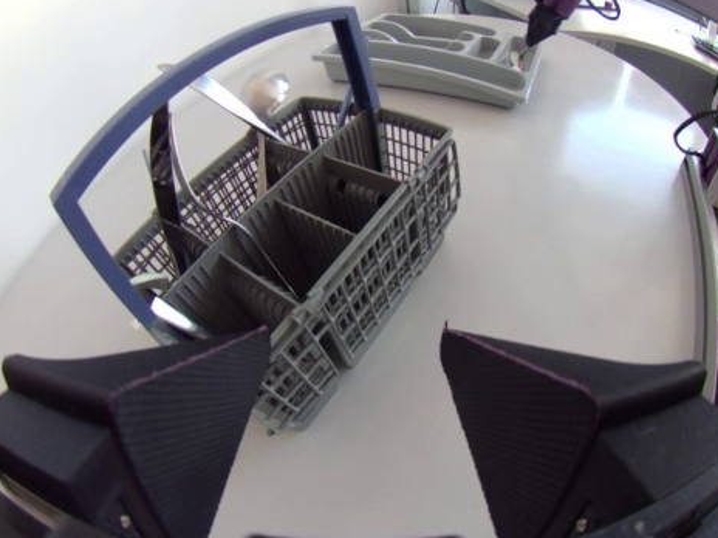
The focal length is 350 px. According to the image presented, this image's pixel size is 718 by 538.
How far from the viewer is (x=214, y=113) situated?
0.57 meters

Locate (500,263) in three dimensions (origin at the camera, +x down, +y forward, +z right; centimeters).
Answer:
(-0.4, 29.3, 12.5)

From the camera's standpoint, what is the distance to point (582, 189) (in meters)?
0.33

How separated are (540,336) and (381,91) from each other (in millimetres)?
436

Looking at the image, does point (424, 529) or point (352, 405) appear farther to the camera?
point (352, 405)

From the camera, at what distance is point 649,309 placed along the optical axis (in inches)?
9.26

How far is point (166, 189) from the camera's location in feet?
0.58

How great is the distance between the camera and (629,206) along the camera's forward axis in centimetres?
30.3

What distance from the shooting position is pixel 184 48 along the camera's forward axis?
559 mm

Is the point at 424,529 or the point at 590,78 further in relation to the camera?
the point at 590,78

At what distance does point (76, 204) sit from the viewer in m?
0.11

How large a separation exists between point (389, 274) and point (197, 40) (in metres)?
0.70

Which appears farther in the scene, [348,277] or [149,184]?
[149,184]

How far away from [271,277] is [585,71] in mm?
680

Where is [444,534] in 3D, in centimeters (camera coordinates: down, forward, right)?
(17.6, 17.8, 5.7)

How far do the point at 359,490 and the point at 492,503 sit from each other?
16.5 cm

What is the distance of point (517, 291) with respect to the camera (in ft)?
0.90

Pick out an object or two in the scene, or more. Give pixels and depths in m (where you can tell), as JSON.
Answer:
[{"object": "steel cutlery", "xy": [232, 107], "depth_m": 0.240}, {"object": "blue hoop handle", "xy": [356, 65]}]
